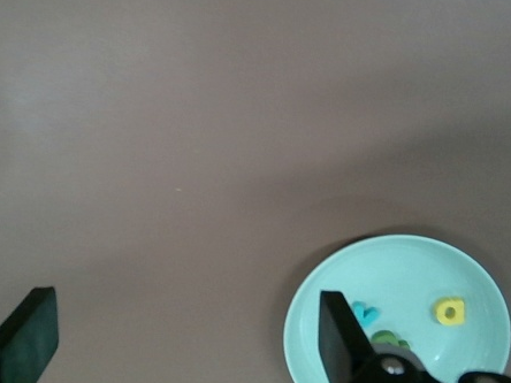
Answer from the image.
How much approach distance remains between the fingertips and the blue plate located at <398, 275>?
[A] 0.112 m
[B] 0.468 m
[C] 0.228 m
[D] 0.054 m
[C]
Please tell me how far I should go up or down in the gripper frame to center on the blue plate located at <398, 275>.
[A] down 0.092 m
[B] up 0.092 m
[A]
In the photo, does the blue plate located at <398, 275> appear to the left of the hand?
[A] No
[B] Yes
[A]
